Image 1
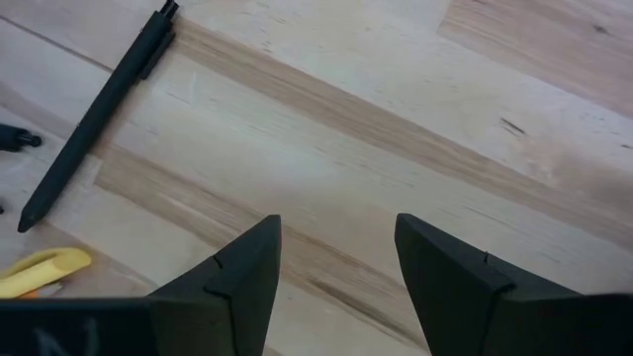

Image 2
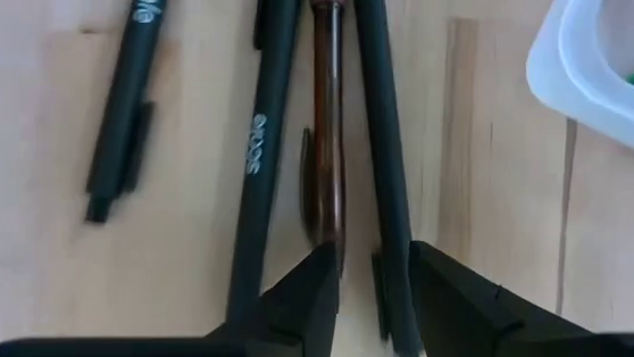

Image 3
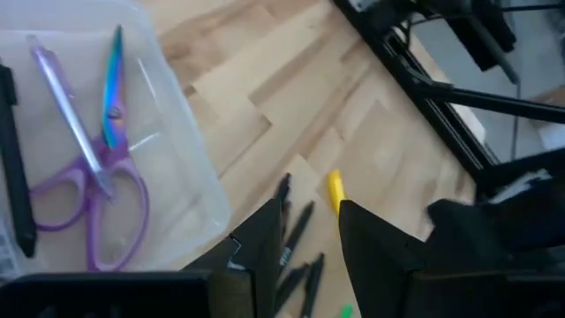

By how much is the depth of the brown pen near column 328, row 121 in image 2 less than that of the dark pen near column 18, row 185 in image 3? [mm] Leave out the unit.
59

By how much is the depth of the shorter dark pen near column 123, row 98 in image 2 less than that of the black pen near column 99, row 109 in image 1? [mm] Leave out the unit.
51

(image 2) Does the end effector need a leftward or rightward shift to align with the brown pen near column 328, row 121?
left

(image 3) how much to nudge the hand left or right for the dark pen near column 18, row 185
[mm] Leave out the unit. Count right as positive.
-178

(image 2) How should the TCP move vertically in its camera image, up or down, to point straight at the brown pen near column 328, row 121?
up

